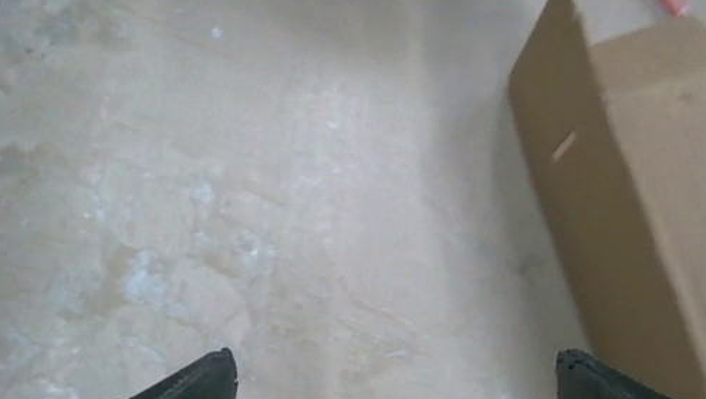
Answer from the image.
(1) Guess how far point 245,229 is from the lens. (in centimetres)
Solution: About 27.6 cm
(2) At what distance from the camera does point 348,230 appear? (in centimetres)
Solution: About 28.0 cm
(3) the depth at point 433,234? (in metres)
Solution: About 0.284 m
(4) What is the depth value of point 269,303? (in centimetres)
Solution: About 26.6 cm
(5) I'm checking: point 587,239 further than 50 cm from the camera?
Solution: No
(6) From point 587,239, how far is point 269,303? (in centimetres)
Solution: About 13.7 cm
